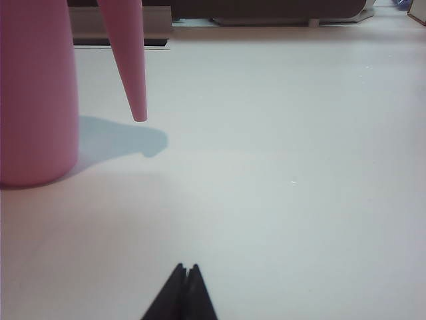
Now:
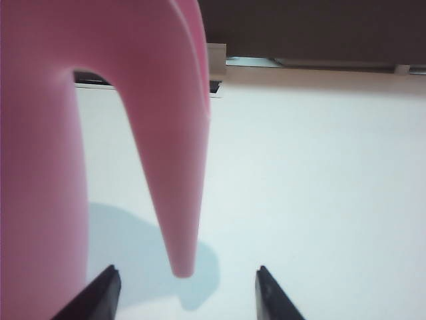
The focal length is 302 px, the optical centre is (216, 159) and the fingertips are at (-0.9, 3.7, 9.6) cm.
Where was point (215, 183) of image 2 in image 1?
[164, 101]
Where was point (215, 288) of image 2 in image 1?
[166, 147]
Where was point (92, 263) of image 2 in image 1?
[81, 144]
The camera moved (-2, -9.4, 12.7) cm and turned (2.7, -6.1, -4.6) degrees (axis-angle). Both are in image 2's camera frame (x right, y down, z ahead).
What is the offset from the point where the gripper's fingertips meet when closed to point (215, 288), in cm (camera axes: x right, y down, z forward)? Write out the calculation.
Match in image 1: (166, 147)
Lens distortion: small
With the camera's turn undone = (166, 147) rotated by (-2.7, 6.1, 4.6) degrees = (199, 159)
Disparity in y = 159 - 288 = -129 px
Pixels from centre = 159 - 159 = 0 px
Depth = (focal length * move down - pixels from centre * move ahead) / disparity = (302 * (-9.4) - 0 * 12.7) / (-129) = (-2838.8 - 0) / (-129) = -2838.8 / (-129) = 22.0 cm
Right of the camera = (x - centre x) * depth / focal length = (215 - 216) * 22.0 / 302 = -0.1 cm
Down from the camera = (y - centre y) * depth / focal length = (288 - 159) * 22.0 / 302 = 9.4 cm
Offset = (right, down, depth) - fingertips = (-0.1, 9.4, 22.0) - (-0.9, 3.7, 9.6) = (0.8, 5.7, 12.4) cm
Between the fingers? no
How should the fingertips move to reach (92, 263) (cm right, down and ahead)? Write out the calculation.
Match in image 1: (81, 144)
Lens distortion: small
With the camera's turn undone = (81, 144) rotated by (-2.7, 6.1, 4.6) degrees = (119, 149)
Disparity in y = 149 - 263 = -114 px
Pixels from centre = 149 - 159 = -10 px
Depth = (focal length * move down - pixels from centre * move ahead) / disparity = (302 * (-9.4) - (-10) * 12.7) / (-114) = (-2838.8 - (-127)) / (-114) = -2711.8 / (-114) = 23.8 cm
Right of the camera = (x - centre x) * depth / focal length = (92 - 216) * 23.8 / 302 = -9.8 cm
Down from the camera = (y - centre y) * depth / focal length = (263 - 159) * 23.8 / 302 = 8.2 cm
Offset = (right, down, depth) - fingertips = (-9.8, 8.2, 23.8) - (-0.9, 3.7, 9.6) = (-8.9, 4.5, 14.2) cm
Between the fingers? no
